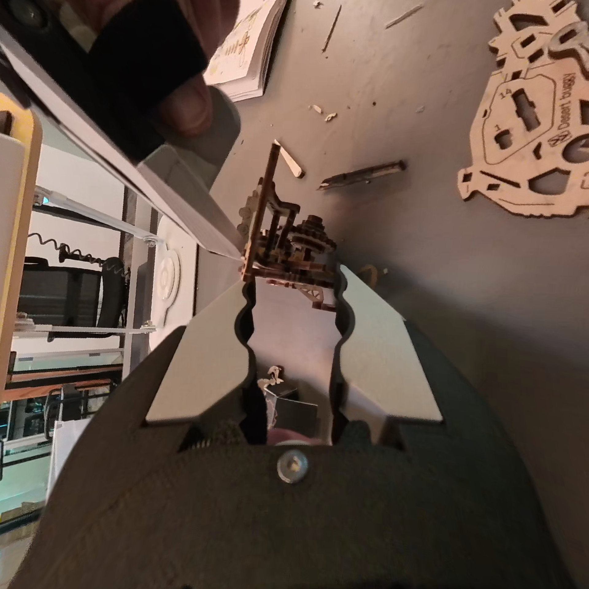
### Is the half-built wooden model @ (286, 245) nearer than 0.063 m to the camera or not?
nope

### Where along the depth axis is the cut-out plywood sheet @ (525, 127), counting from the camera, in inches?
Depth: 3.8 in.

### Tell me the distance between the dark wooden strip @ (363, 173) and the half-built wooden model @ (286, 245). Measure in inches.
It's about 2.4 in.

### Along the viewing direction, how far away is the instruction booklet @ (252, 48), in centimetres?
Roughly 21.5 cm from the viewpoint.

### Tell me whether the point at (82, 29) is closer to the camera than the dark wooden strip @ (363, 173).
yep

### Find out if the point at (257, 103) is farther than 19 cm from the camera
yep

